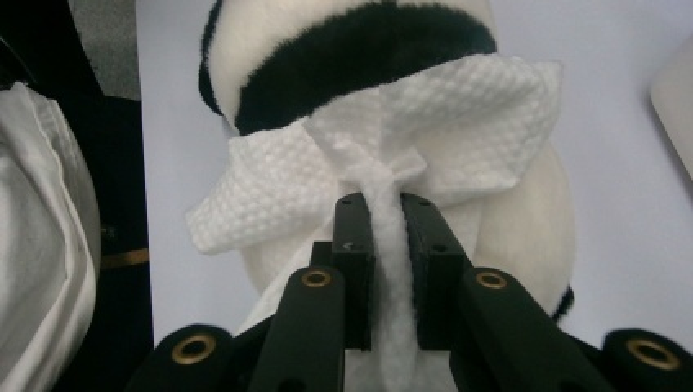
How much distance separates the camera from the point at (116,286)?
0.293 m

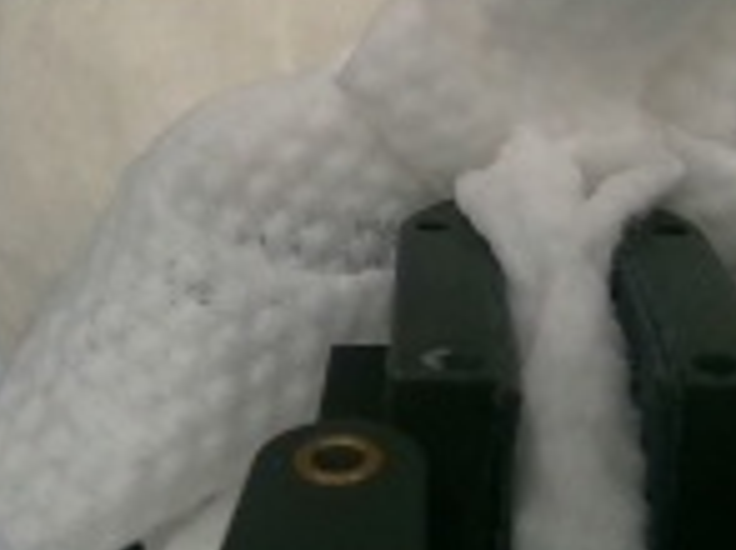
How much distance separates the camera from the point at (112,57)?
0.129 m

